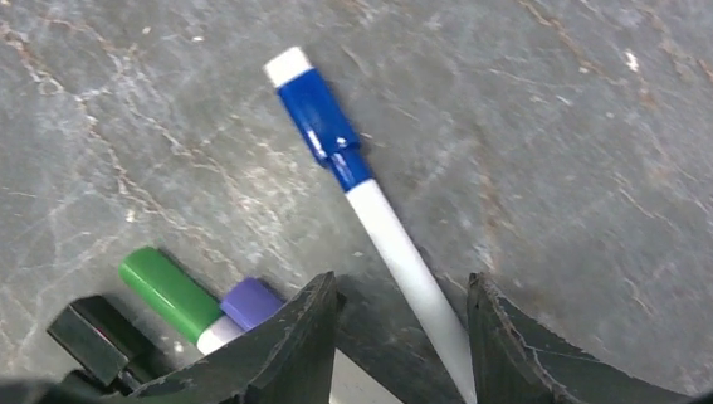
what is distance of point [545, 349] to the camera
0.088 m.

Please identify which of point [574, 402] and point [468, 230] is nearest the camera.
Point [574, 402].

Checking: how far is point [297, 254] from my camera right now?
0.157 m.

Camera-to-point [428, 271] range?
0.150 m.

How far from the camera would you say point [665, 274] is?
0.144 m.

